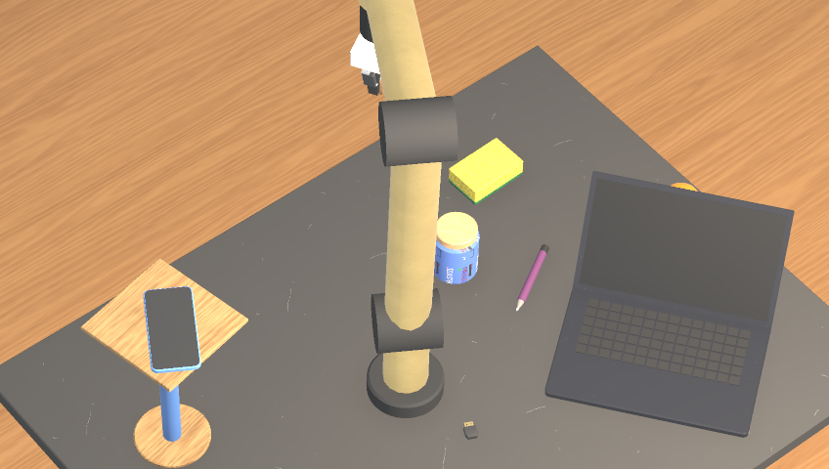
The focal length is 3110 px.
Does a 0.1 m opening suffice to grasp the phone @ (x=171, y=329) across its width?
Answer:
yes
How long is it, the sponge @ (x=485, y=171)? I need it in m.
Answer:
0.11
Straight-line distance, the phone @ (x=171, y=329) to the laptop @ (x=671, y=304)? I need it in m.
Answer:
0.87
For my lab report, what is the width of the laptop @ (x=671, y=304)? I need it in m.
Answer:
0.32
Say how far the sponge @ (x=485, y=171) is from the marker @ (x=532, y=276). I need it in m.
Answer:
0.22
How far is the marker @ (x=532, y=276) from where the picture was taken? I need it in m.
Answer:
5.02
